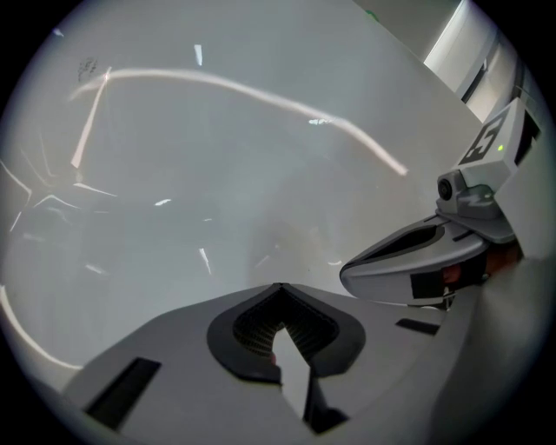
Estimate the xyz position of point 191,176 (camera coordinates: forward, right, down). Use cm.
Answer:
(13.8, -10.6, -5.5)

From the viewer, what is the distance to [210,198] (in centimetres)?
15.4

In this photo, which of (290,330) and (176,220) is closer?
(290,330)

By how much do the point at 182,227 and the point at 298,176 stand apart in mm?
173

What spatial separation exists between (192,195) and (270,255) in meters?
0.137

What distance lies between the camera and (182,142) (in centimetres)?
12.6

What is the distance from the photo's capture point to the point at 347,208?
20.0 cm

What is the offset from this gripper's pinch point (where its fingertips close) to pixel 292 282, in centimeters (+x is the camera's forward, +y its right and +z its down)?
(8.9, 1.4, 4.4)

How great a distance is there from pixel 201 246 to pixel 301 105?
0.790 ft

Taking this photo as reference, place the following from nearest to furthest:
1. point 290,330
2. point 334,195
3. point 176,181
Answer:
1. point 290,330
2. point 176,181
3. point 334,195

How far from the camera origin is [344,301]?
0.232 ft

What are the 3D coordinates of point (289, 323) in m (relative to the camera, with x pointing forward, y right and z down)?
(0.092, 0.009, 0.085)

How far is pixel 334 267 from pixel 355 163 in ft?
0.571

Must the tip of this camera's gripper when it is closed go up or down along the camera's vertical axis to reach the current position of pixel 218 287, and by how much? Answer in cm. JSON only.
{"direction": "down", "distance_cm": 3.6}

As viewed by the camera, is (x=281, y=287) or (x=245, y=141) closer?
(x=281, y=287)

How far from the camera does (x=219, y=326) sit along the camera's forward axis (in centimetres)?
4.7

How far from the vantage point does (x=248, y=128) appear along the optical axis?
0.486ft

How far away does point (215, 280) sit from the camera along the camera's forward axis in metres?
0.156

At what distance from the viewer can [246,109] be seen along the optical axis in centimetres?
13.7

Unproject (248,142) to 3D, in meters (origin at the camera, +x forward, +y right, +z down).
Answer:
(0.156, -0.039, -0.105)

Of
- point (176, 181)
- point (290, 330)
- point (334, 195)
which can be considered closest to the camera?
point (290, 330)

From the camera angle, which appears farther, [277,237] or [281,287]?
[277,237]

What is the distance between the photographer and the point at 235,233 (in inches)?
6.90

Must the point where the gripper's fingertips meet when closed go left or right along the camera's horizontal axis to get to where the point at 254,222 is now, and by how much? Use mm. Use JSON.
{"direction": "left", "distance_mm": 42}

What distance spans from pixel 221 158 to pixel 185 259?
0.138 metres

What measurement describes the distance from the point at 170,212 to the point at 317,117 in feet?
0.796

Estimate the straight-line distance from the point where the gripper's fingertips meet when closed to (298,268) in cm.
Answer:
10.2
